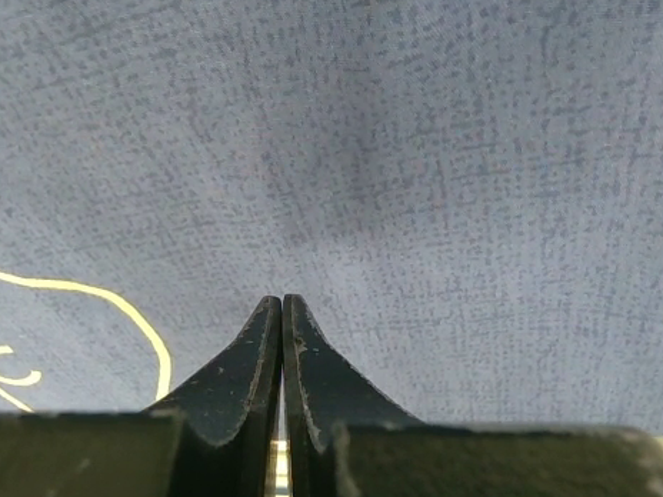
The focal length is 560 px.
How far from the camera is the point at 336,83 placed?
122 mm

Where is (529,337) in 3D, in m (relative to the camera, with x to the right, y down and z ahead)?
(0.064, 0.029, 0.186)

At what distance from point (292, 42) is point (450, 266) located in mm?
81

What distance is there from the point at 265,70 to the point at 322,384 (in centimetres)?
7.0

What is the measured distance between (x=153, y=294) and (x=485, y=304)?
108 mm

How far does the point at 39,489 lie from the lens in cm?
3.0

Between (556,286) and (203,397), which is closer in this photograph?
(203,397)

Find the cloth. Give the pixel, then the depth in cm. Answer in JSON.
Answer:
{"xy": [339, 64], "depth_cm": 11.8}

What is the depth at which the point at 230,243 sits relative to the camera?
0.17m

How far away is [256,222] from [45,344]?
0.12 metres

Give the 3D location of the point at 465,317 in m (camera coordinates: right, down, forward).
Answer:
(0.042, 0.022, 0.182)

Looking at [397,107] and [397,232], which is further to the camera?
[397,232]

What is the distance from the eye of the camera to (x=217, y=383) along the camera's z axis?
0.09m

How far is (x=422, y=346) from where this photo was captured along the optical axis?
19.7 centimetres

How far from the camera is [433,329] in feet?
0.62

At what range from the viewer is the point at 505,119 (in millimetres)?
125

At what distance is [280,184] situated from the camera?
0.15 meters
